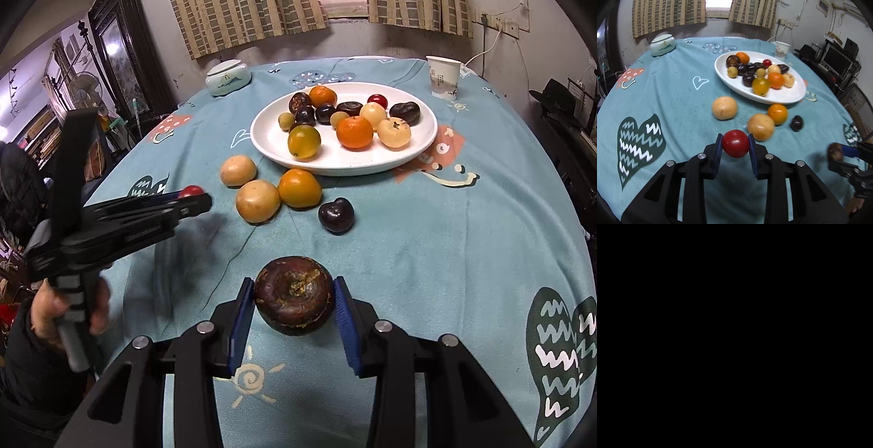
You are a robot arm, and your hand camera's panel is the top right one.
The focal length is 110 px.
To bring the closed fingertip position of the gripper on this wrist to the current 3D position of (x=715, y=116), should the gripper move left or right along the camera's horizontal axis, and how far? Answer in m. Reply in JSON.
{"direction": "left", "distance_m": 0.033}

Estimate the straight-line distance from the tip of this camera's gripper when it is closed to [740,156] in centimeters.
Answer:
3.0

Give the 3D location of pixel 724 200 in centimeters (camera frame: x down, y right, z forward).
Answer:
(11.6, -1.3, 9.8)

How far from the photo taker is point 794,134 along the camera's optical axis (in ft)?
0.59

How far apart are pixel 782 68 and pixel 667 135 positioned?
35.0cm

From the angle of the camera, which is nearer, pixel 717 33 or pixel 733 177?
pixel 733 177

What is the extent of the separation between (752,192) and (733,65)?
0.28 metres

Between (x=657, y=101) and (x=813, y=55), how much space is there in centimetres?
143.9

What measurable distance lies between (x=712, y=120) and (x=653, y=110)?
0.418 ft

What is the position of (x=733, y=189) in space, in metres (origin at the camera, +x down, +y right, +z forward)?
(0.105, -0.003, 0.110)

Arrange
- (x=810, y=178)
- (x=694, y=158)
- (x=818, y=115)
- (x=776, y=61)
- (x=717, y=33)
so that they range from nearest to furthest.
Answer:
(x=810, y=178) < (x=694, y=158) < (x=818, y=115) < (x=776, y=61) < (x=717, y=33)

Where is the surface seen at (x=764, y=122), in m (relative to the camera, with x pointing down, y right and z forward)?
(0.020, 0.045, 0.154)

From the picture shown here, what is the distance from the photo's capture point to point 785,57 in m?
0.41

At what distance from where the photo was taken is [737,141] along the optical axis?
0.10m

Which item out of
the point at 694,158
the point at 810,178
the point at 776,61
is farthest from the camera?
the point at 776,61

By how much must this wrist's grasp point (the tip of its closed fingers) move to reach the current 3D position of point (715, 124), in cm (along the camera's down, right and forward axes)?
(-0.9, -3.3, 4.4)

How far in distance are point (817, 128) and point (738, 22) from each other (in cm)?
104.3

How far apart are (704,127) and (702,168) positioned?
10.5 centimetres

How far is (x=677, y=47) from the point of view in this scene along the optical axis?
400 millimetres

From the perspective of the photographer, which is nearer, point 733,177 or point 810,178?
point 810,178

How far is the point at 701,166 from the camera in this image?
70 millimetres

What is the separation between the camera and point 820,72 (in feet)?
2.45

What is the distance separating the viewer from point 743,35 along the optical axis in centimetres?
93.8

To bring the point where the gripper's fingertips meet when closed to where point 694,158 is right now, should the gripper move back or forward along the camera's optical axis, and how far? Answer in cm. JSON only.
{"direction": "back", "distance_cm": 5.6}

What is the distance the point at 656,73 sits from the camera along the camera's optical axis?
0.824 ft

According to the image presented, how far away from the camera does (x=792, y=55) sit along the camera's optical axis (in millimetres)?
486

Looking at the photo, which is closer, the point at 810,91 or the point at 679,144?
the point at 679,144
